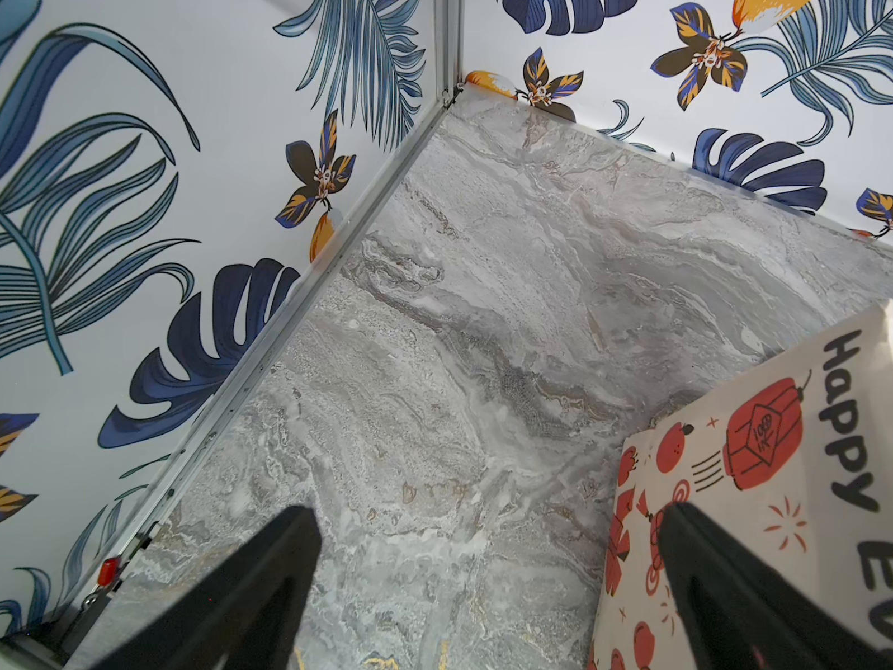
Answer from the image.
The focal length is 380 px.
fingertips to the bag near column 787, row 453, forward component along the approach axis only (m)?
0.060 m

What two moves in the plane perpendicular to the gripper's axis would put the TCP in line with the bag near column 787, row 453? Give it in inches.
Right by 5.2 in, down by 1.5 in

